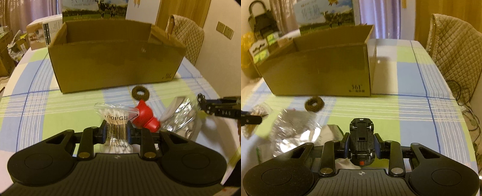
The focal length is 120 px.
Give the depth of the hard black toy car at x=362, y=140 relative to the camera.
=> 12.6 cm.
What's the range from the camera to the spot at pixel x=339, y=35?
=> 38.2 cm.
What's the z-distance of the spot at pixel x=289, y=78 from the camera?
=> 27.5 cm.
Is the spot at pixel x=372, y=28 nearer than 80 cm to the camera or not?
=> Yes.
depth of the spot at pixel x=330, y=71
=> 24.6 cm.
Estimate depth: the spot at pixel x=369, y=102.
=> 27.4 cm.
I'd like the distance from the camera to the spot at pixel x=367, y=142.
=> 12.4 cm.
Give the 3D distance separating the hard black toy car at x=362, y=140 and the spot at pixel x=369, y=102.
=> 15.3 cm.
